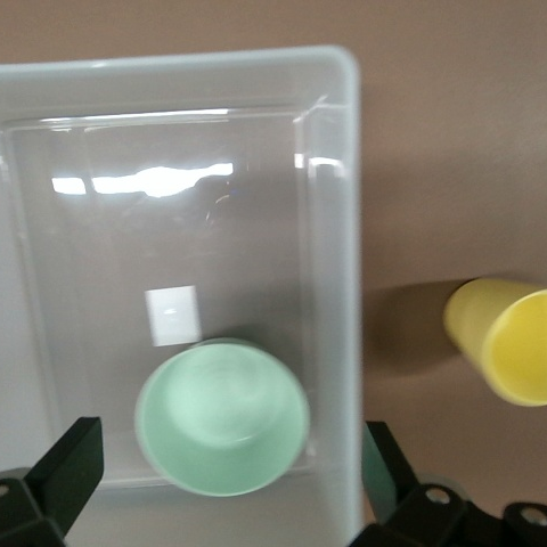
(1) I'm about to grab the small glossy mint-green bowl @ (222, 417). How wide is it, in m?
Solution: It's about 0.122 m across.
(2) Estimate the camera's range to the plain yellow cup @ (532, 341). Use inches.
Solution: Maybe 13.1 in.
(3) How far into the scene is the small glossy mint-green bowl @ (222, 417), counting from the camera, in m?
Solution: It's roughly 0.366 m from the lens.
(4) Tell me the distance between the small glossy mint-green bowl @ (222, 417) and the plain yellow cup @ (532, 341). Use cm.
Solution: It's about 25.0 cm.
